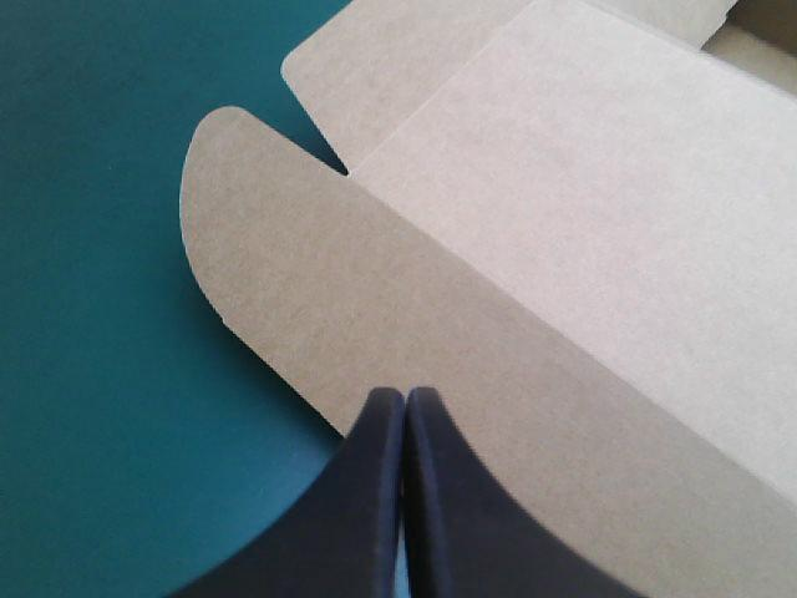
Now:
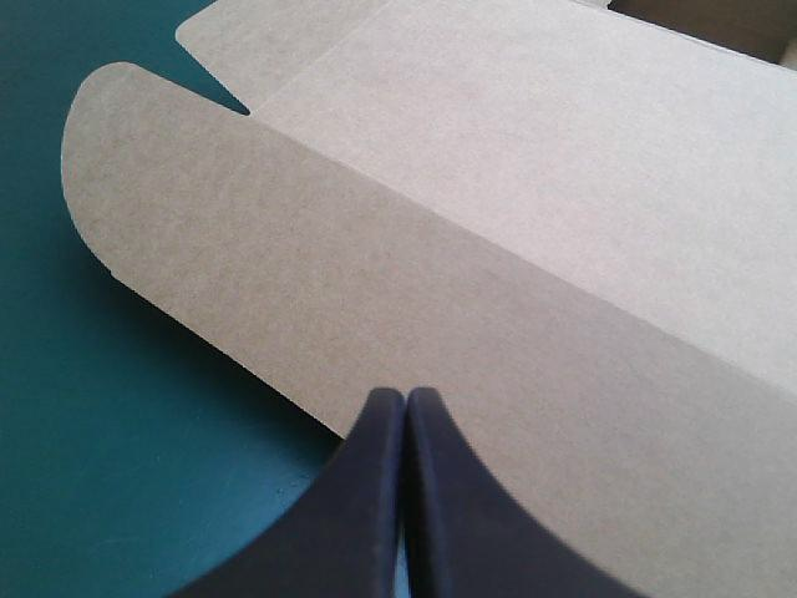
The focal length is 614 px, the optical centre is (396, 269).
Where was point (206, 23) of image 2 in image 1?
[310, 58]
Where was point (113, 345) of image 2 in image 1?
[223, 377]
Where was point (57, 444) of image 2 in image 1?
[178, 468]
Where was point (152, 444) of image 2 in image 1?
[254, 476]
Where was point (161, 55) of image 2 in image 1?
[266, 62]
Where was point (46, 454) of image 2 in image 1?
[169, 476]
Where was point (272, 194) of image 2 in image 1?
[364, 261]
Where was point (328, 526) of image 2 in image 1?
on the gripper
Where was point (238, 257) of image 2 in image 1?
[332, 319]
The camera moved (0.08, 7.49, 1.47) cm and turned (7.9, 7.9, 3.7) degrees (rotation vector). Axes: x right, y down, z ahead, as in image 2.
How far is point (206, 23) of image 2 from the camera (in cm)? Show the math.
Match in image 1: (310, 58)
Lens distortion: small
Corrected for the turn = (310, 58) rotated by (-7.9, -7.9, -3.7) degrees = (215, 153)
Parallax in y = 153 - 23 = 130 px
Pixels from centre = 153 - 269 = -116 px
Depth = (focal length * move down - pixels from centre * move ahead) / parallax = (614 * 7.49 - (-116) * 1.47) / 130 = (4598.86 - (-170.52)) / 130 = 4769.38 / 130 = 36.7 cm
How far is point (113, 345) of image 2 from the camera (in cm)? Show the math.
Match in image 1: (223, 377)
Lens distortion: small
Corrected for the turn = (223, 377) rotated by (-7.9, -7.9, -3.7) degrees = (130, 490)
Parallax in y = 490 - 345 = 145 px
Pixels from centre = 490 - 269 = 221 px
Depth = (focal length * move down - pixels from centre * move ahead) / parallax = (614 * 7.49 - 221 * 1.47) / 145 = (4598.86 - 324.87) / 145 = 4273.99 / 145 = 29.5 cm
